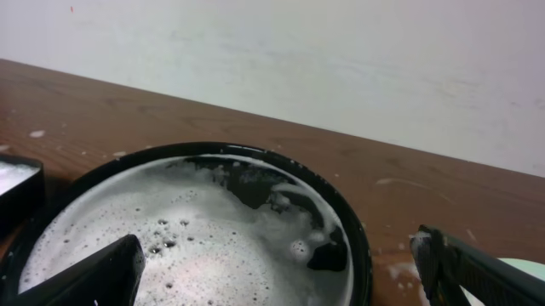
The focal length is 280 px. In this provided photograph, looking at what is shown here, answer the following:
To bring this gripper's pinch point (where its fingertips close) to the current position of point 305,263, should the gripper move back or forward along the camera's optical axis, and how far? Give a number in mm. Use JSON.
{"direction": "forward", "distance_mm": 202}

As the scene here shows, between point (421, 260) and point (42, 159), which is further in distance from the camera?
point (42, 159)

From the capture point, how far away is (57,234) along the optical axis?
0.928 ft

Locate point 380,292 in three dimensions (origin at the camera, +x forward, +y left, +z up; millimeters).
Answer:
(281, -113, -145)

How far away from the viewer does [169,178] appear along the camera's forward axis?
38.7 centimetres

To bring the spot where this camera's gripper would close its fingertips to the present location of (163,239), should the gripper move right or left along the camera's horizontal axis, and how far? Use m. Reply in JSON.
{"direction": "left", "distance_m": 0.115}

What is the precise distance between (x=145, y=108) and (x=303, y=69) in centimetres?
34.9

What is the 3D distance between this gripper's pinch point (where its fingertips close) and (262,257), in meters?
0.21

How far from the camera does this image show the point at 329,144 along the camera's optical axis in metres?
0.56

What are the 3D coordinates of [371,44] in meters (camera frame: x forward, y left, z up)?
(0.521, -0.193, 0.204)

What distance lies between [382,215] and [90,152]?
45.1cm

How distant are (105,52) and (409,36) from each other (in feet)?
2.21

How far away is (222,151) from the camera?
0.45 metres

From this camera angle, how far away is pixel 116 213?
0.32 metres

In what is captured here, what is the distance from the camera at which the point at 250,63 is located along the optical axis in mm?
587

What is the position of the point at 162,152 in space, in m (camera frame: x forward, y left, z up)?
(0.416, 0.163, -0.001)

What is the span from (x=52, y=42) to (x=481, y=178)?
1.02 meters

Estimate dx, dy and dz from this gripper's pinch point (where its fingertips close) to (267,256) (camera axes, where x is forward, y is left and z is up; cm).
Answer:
(20.3, 0.2, -7.8)

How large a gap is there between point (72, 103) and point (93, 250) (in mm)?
430

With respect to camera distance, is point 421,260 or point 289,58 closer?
point 421,260

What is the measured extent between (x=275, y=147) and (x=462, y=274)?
453 millimetres

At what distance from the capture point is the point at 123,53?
650 mm

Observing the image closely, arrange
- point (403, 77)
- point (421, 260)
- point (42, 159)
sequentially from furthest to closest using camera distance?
point (403, 77) > point (42, 159) > point (421, 260)

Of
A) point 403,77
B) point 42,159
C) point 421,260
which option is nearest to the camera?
point 421,260

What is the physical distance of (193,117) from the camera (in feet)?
1.92

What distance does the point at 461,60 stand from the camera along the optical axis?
0.50m
